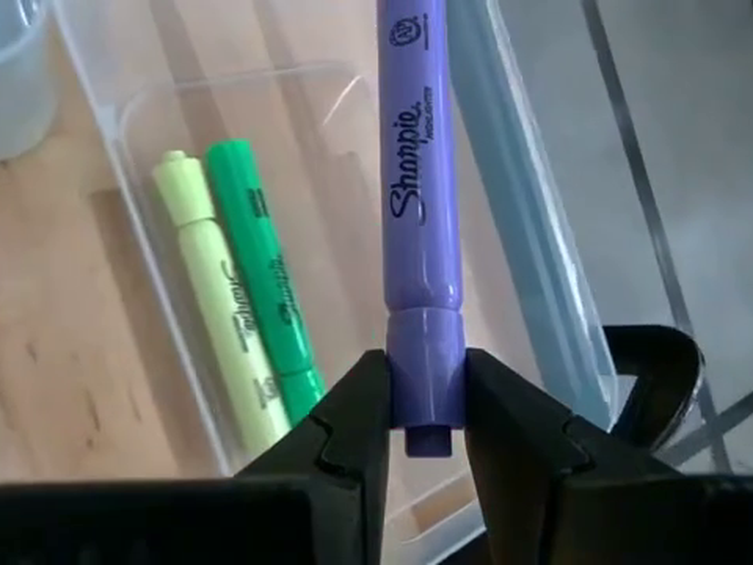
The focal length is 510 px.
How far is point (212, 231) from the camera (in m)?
0.191
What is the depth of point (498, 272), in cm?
26.8
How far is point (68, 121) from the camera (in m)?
0.189
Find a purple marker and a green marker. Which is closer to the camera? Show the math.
Purple marker: pixel (414, 189), depth ≈ 10.4 cm
Green marker: pixel (264, 267), depth ≈ 19.6 cm
Comparison: 10.4 < 19.6
Closer to the camera: purple marker
